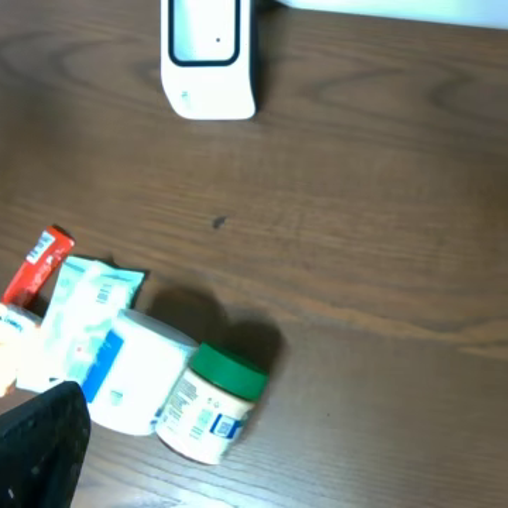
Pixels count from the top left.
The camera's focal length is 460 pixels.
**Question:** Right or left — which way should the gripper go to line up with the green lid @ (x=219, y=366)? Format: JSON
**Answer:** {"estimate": "left"}

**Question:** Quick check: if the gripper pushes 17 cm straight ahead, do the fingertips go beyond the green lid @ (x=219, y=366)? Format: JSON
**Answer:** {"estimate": false}

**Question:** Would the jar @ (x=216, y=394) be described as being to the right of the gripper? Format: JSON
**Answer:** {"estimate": false}

